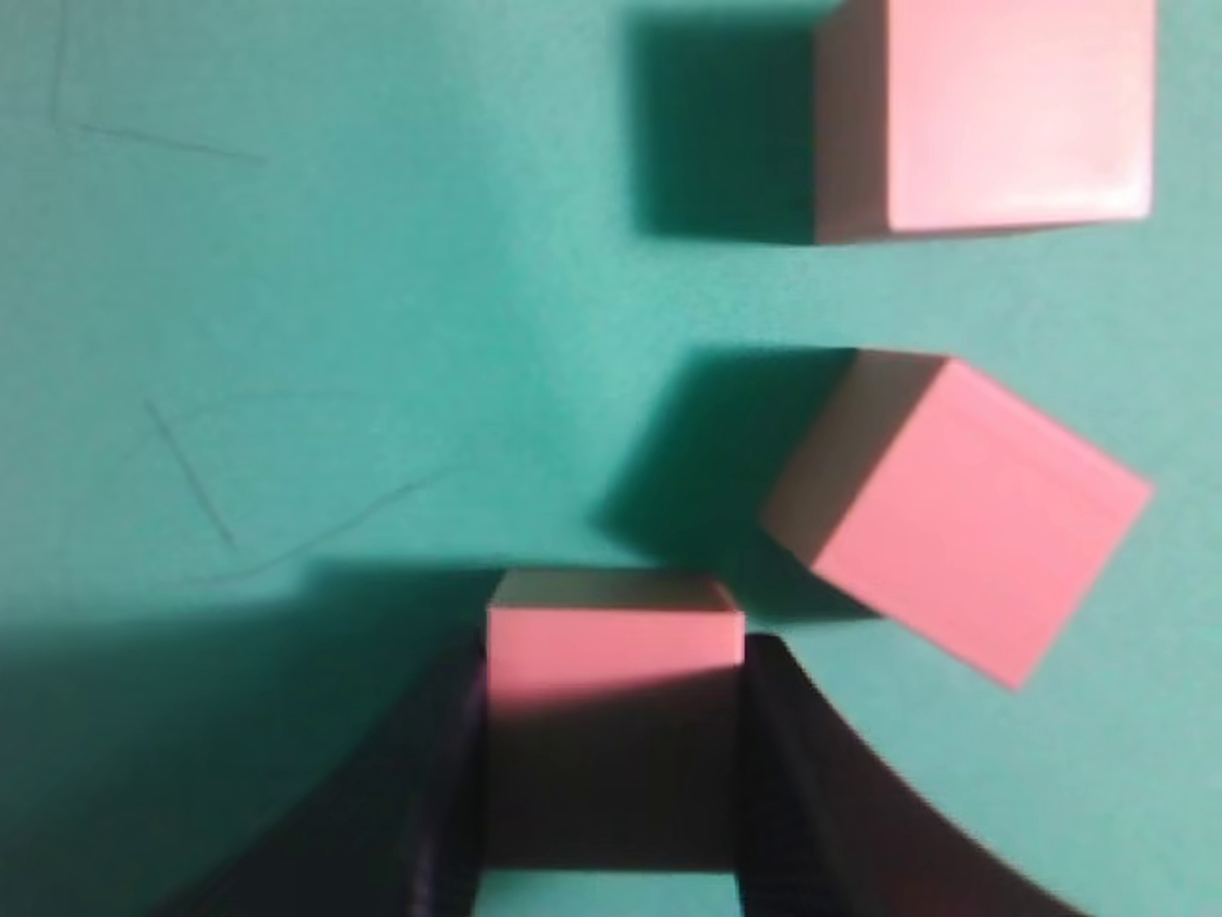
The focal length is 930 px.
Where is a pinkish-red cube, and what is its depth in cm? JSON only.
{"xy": [613, 663], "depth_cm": 10.7}
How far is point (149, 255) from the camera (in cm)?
12.7
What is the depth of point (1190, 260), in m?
0.140
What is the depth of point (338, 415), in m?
0.131
